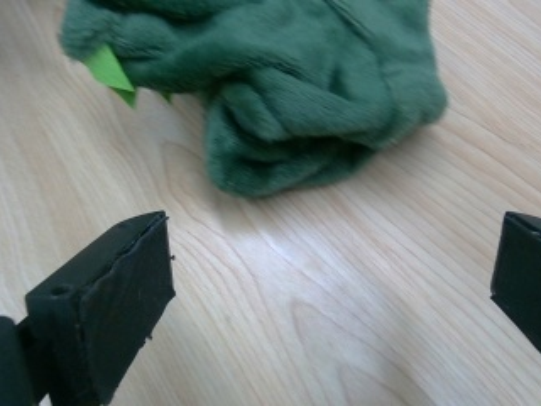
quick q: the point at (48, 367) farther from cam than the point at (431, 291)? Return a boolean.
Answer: False
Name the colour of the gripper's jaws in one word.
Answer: Black
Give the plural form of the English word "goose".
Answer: The plural is "geese".
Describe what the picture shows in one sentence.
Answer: A crumpled, fuzzy green cloth with bright green tags lies on a light wood-grain surface, with the dark jaws of a gripper at the left and right edges.
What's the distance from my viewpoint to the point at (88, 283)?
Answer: 2.5 inches
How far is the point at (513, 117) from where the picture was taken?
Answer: 7.0 inches
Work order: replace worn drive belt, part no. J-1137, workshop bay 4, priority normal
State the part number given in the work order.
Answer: The part number is J-1137.
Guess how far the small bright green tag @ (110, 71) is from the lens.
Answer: 5.3 inches
